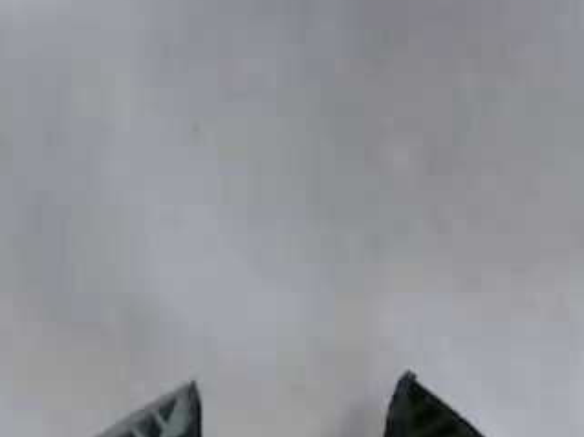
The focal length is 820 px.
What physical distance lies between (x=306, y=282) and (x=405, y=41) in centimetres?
5.4

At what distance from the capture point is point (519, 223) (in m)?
0.16

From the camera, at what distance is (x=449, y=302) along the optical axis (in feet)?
0.54

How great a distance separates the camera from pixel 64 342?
184mm

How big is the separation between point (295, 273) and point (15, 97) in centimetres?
8.1

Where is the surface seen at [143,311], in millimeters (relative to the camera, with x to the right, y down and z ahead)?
(-33, 21, 180)

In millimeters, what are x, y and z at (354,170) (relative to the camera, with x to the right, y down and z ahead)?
(13, -10, 173)

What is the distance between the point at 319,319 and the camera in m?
0.17

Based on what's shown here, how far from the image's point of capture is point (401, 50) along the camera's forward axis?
174 millimetres

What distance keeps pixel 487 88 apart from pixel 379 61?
0.88 inches

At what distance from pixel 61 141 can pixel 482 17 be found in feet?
0.31

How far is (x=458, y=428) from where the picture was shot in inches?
4.65

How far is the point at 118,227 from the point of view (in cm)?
18.4

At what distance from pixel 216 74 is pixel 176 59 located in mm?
11

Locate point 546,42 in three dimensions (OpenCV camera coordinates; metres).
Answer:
(0.049, -0.034, 0.166)

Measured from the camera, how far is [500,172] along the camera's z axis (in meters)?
0.17

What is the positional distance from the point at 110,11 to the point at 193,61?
2.5 cm

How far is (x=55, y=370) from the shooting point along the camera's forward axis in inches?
7.25
